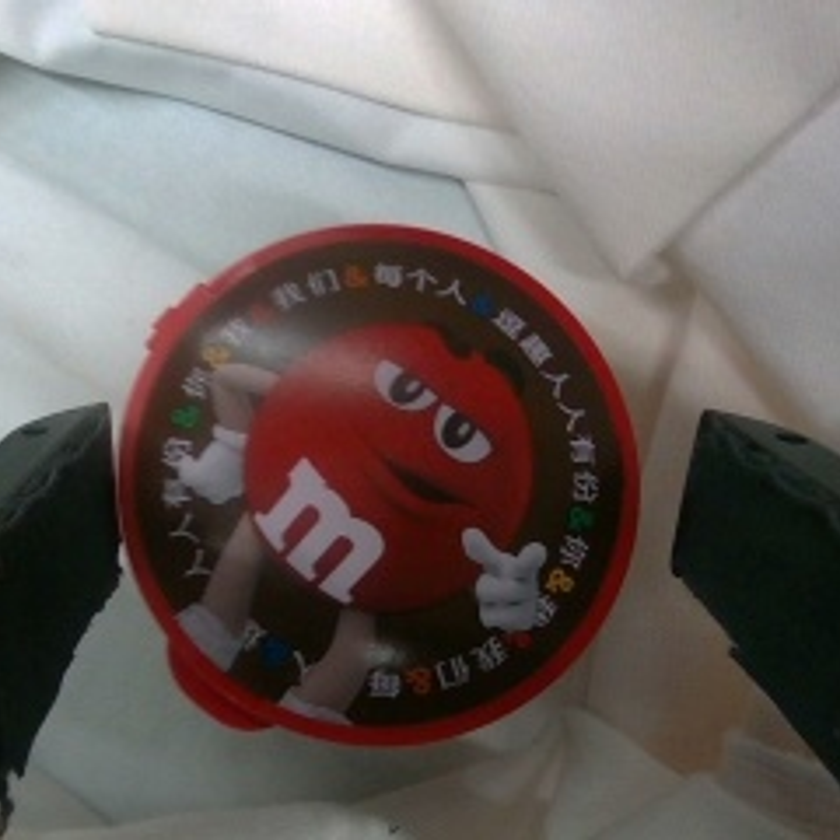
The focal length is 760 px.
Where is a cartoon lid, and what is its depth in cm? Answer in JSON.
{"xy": [376, 481], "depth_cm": 8.6}
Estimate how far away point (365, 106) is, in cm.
16.5
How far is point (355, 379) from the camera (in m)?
0.087
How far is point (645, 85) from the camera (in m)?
0.119
